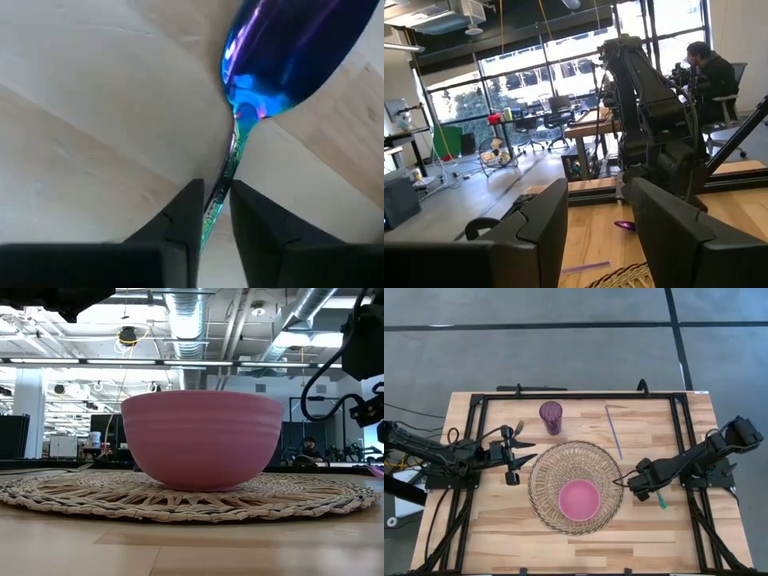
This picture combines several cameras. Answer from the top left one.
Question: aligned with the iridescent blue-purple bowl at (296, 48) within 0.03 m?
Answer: nope

